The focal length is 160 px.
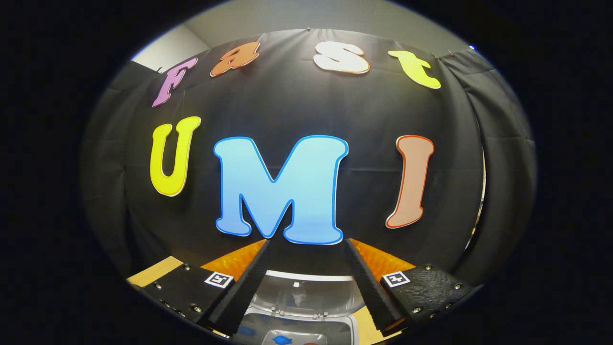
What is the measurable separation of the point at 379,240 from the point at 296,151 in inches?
13.71

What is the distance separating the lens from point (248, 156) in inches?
13.38

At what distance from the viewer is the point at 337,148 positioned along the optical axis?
0.333 meters

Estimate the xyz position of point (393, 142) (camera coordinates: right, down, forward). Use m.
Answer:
(0.218, -0.099, 0.337)

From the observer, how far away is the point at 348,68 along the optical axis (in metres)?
0.343

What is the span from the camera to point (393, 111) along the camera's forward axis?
335mm

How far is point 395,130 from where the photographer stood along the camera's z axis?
33.6 centimetres

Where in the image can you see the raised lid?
(306, 294)

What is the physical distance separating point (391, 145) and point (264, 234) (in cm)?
40.4

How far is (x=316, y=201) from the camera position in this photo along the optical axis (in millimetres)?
331

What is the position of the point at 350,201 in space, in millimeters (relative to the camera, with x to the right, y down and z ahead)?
(101, 64, 344)

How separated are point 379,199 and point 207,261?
612 mm

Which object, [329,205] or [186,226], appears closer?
[329,205]

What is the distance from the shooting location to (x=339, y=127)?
0.339 meters

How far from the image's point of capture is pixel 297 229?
333mm

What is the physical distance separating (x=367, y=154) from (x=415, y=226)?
301 mm
